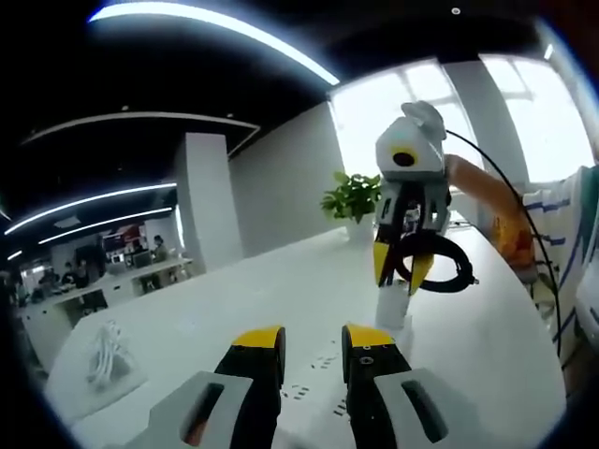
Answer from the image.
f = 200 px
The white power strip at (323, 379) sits 16.9 cm from the camera.
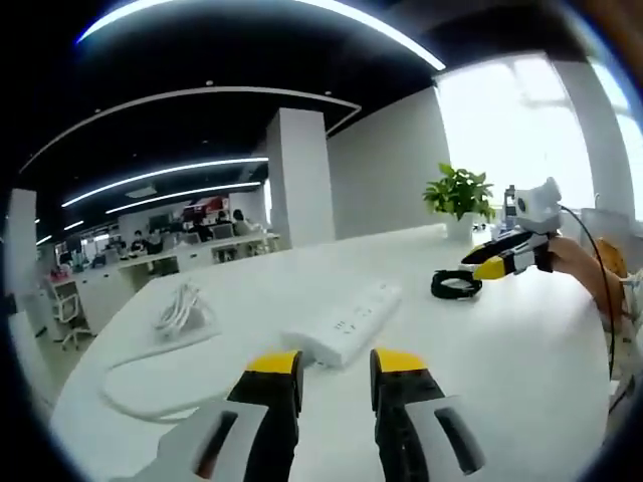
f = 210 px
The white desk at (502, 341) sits 17.9 cm from the camera.
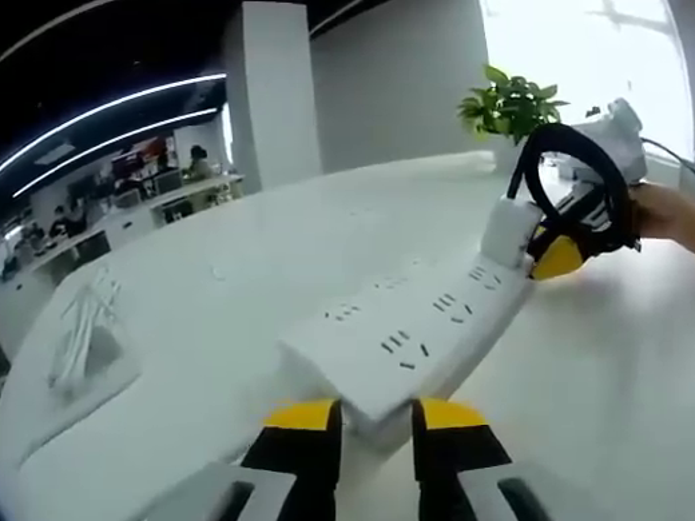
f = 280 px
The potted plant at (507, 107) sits 66.3 cm from the camera.
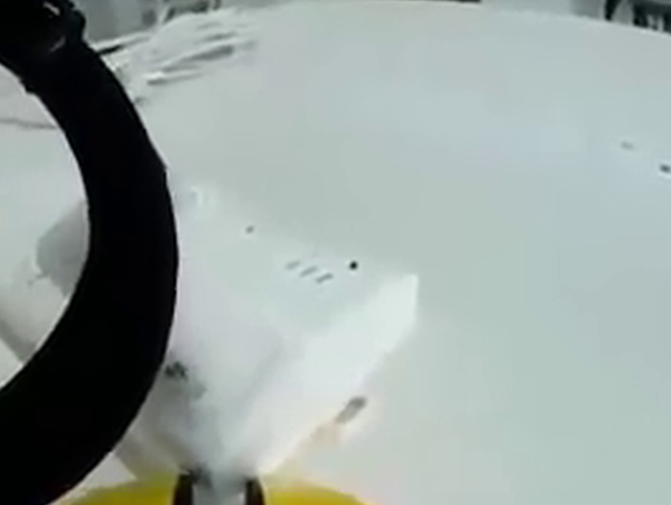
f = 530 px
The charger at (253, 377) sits 12.0 cm from the camera.
